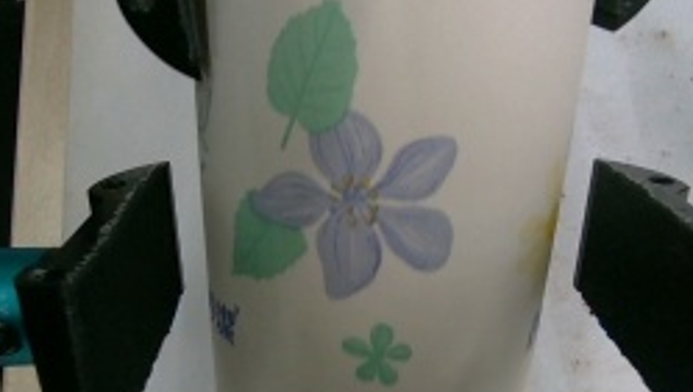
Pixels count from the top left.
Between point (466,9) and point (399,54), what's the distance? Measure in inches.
I'd say 0.3 inches.
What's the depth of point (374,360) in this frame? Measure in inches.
2.9 inches.
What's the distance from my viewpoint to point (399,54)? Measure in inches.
Depth: 2.5 inches.
